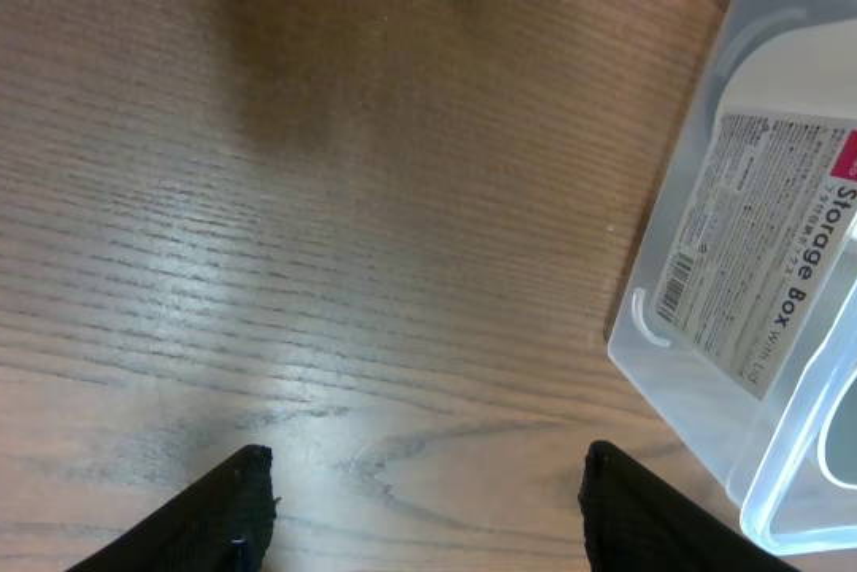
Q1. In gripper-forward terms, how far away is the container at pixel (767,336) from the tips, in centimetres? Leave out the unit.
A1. 5.3

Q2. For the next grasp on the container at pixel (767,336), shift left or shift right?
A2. right

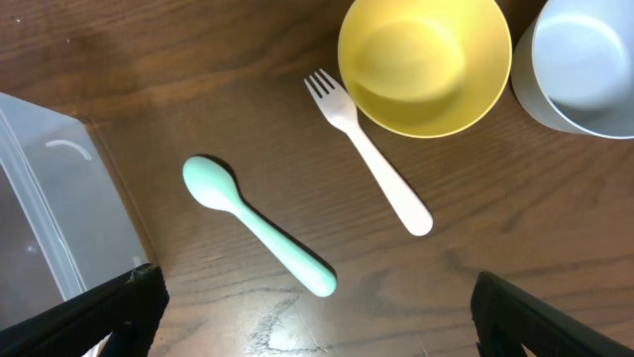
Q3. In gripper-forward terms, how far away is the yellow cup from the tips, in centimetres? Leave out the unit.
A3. 21.2

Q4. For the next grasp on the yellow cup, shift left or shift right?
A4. right

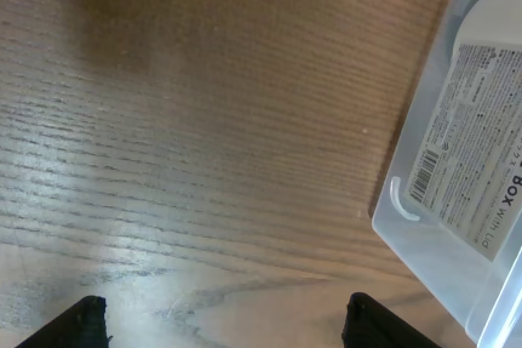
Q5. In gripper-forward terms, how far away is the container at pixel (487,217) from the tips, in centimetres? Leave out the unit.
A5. 5.1

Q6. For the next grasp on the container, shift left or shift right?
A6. right

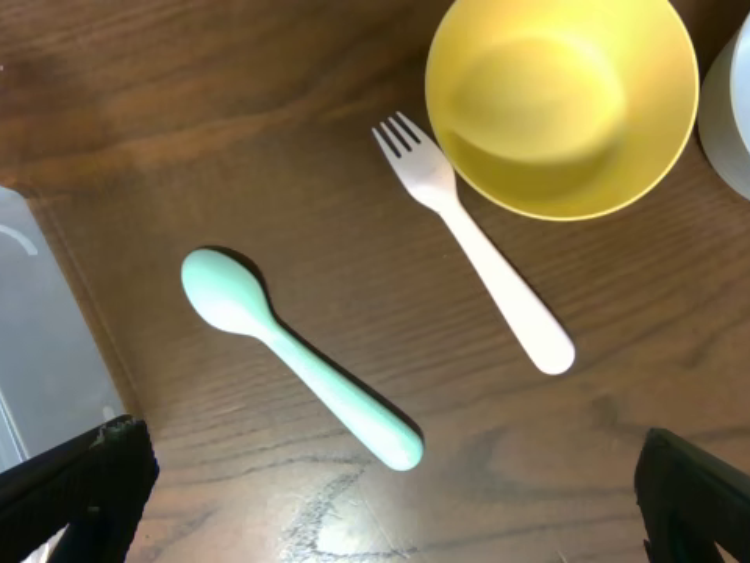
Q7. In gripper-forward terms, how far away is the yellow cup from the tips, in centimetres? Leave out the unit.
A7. 21.3

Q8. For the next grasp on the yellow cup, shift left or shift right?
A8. right

